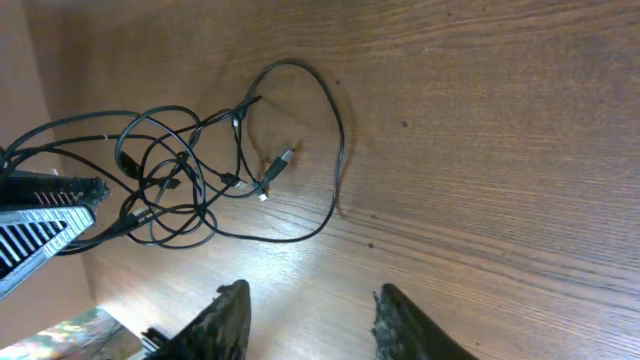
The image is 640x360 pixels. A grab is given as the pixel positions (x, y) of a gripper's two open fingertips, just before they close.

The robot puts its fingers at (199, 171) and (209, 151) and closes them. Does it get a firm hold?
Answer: Yes

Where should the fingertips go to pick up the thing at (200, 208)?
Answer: [[190, 192], [221, 186]]

